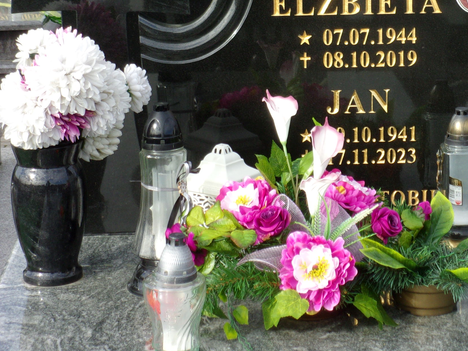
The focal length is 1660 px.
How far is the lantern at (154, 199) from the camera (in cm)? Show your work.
Edges: (160, 102), (142, 295)
Actual size ≈ 35.8 cm
Size in the image = √((160 − 142)² + (295 − 102)²) = 194 px
Distance from the camera = focal length × actual size / size in the image = 1660 × 35.8 / 194 = 306.3 cm
